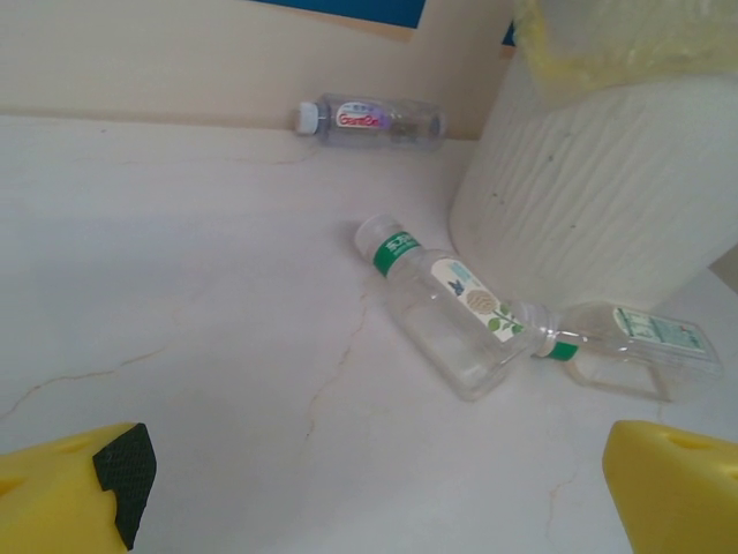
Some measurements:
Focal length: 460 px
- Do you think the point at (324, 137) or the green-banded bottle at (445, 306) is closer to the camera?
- The green-banded bottle at (445, 306)
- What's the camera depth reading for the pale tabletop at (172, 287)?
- 32.7 cm
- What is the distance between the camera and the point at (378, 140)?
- 53.2 cm
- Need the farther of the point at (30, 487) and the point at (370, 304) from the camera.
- The point at (370, 304)
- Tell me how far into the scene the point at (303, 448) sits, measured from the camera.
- 27.1 cm
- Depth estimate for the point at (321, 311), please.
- 35.0 cm
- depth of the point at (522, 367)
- 36.5 cm
